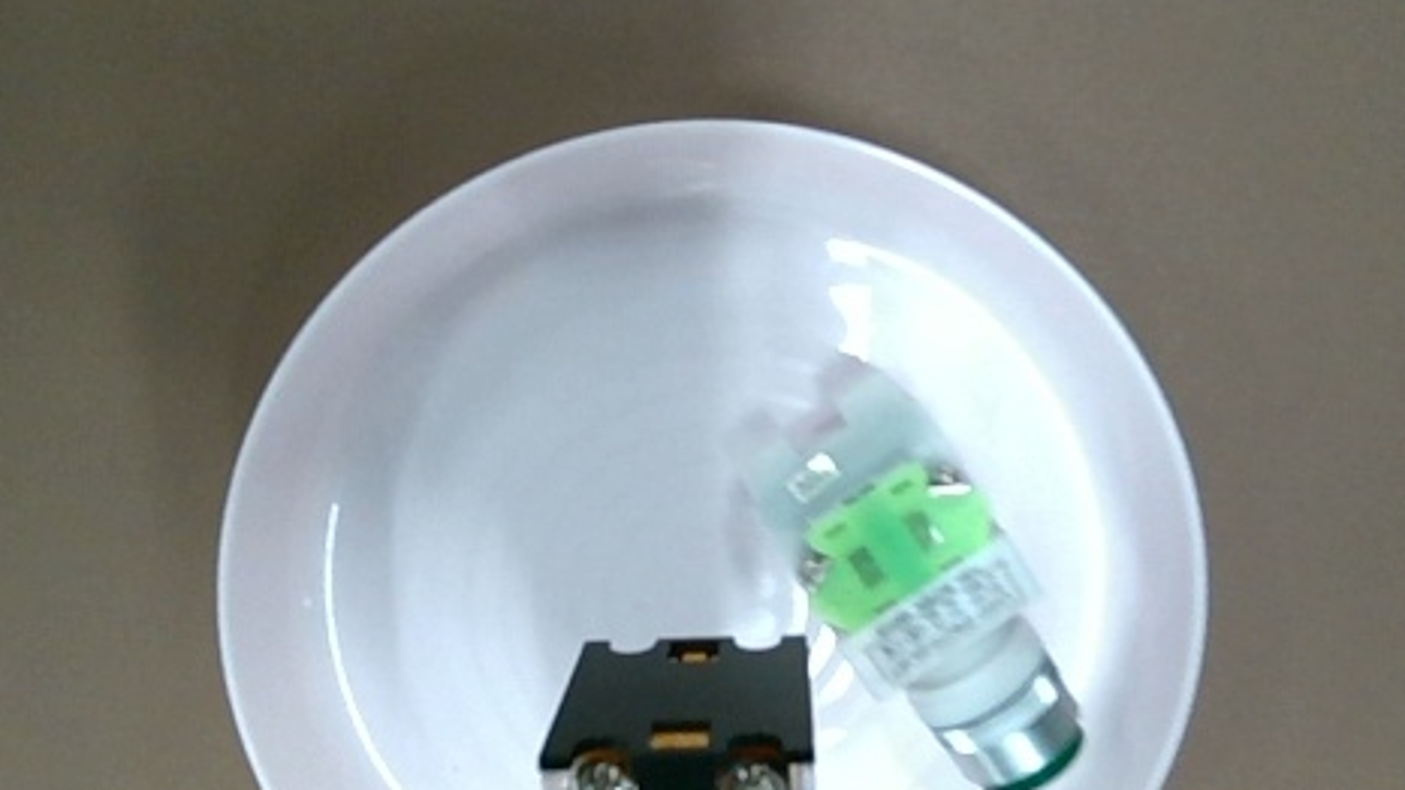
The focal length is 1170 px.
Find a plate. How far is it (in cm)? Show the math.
Pixel: (483, 483)
Opposite edges: (221, 548), (1204, 553)
Size in pixels = sqrt((1204 - 221)^2 + (553 - 548)^2) = 983 px
True size: about 18.2 cm
Distance = focal length * true size / size in pixels = 1170 * 18.2 / 983 = 21.7 cm
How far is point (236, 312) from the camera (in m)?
0.217
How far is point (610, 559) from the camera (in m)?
0.230
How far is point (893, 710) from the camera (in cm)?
24.0
